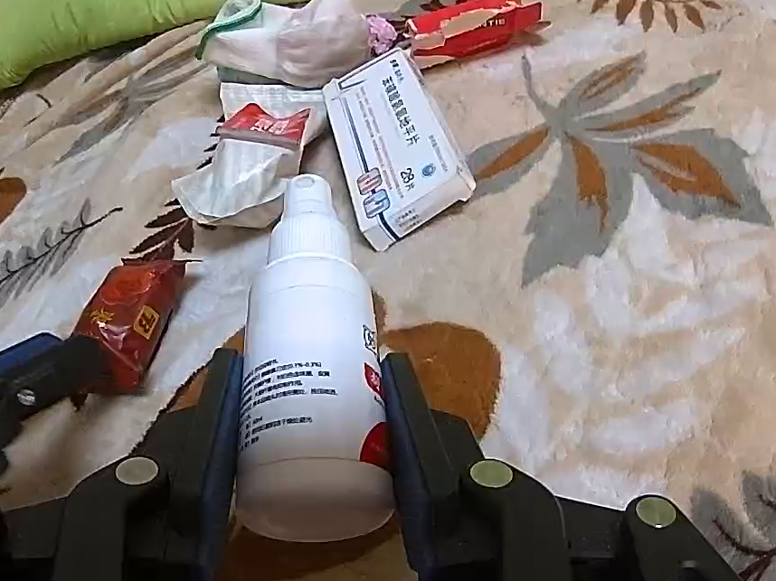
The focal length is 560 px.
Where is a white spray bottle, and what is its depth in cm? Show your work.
Pixel: (308, 322)
Edge pixels: (243, 359), (379, 359)
Span in the image = 379 - 243 = 136 px
Actual span ~ 2.9 cm
Distance from the camera = focal length * actual span / span in the image = 560 * 2.9 / 136 = 11.9 cm
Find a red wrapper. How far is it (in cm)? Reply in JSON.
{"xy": [476, 23], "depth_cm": 28.2}
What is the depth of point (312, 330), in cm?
11.6
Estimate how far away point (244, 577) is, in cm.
14.6
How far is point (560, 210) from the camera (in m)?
0.21
